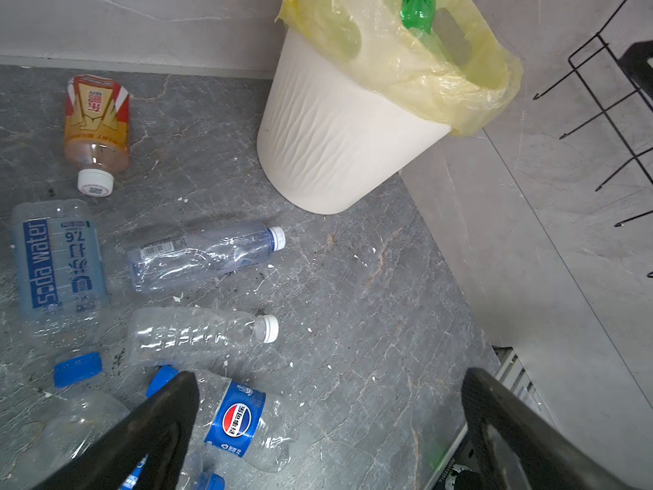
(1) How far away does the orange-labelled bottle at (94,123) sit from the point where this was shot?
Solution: Around 30.7 cm.
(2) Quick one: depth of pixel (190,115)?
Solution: Approximately 43.3 cm.
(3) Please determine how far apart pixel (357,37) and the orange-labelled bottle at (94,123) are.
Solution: It comes to 30.0 cm.
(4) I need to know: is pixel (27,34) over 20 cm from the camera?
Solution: yes
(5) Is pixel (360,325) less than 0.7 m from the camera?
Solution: yes
